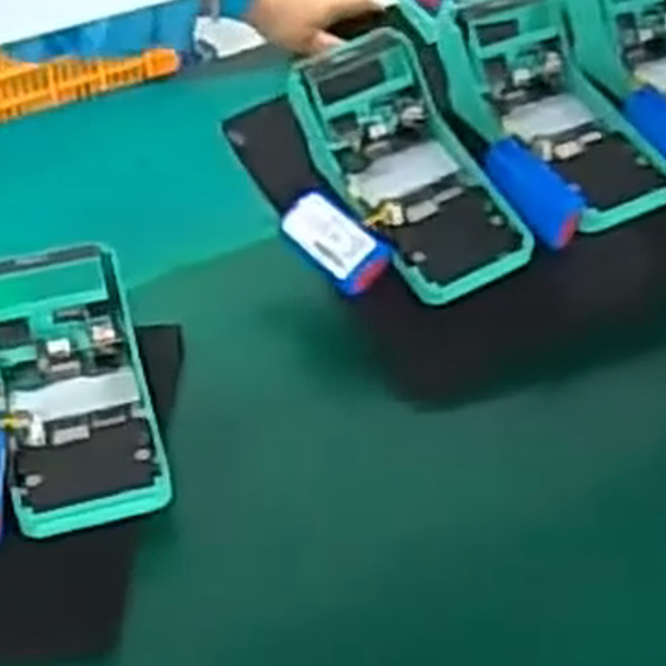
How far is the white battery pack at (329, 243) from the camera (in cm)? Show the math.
Edges: (294, 202), (376, 281)
Physical span ≈ 6.7 cm
Apparent span = √((376 - 294)² + (281 - 202)²) = 114 px
Focal length ≈ 1270 px
Depth = focal length · physical span / apparent span = 1270 · 6.7 / 114 = 74.6 cm
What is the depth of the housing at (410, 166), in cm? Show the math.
Edges: (331, 52), (478, 290)
Physical span ≈ 16.8 cm
Apparent span = √((478 - 331)² + (290 - 52)²) = 280 px
Depth = focal length · physical span / apparent span = 1270 · 16.8 / 280 = 76.2 cm
